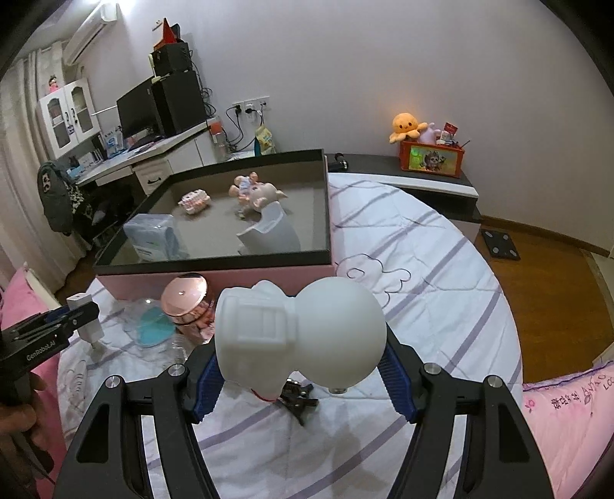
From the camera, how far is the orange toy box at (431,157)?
About 37 inches

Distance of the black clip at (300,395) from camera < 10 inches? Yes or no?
Yes

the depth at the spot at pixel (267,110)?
About 46 inches

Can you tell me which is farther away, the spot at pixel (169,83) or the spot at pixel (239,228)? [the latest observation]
The spot at pixel (169,83)

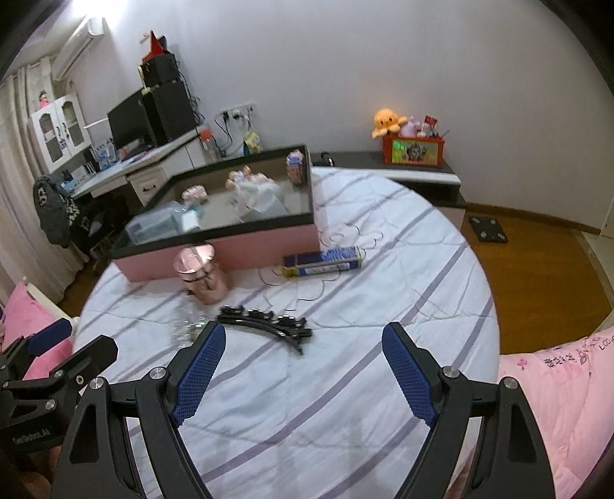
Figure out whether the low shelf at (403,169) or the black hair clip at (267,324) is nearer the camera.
The black hair clip

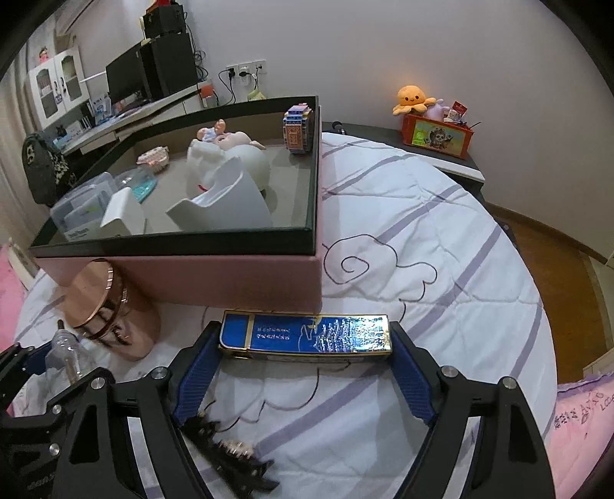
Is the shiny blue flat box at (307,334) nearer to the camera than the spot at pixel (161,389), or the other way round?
The spot at pixel (161,389)

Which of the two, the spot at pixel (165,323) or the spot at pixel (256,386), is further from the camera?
The spot at pixel (165,323)

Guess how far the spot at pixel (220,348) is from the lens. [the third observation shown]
About 4 inches

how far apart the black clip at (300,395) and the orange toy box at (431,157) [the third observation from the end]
About 47 inches

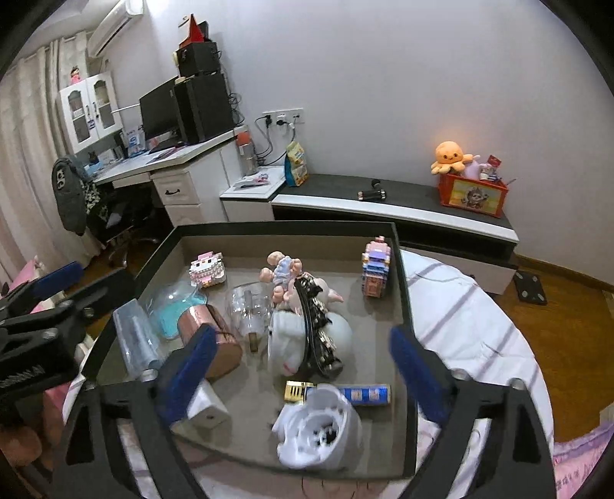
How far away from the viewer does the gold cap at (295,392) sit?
About 6 inches

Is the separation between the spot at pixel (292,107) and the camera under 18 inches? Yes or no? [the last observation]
No

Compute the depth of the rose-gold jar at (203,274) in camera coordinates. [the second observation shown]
About 8 inches

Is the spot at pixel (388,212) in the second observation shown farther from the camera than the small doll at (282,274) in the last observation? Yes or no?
Yes

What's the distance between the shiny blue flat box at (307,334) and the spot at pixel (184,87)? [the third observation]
About 56 inches

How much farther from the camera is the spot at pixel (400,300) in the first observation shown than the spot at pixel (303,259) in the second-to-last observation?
4 inches

